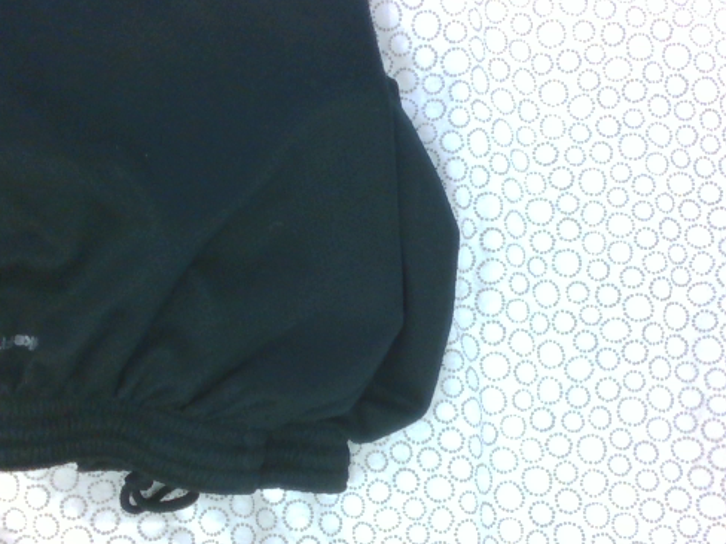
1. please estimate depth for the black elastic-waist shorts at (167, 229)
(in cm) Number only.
34.4
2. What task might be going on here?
Possibly folding or laying out clothing
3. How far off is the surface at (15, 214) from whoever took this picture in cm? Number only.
34.0
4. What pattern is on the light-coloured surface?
Small dotted circles
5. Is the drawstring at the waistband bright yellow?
No, the drawstring is black or very dark.
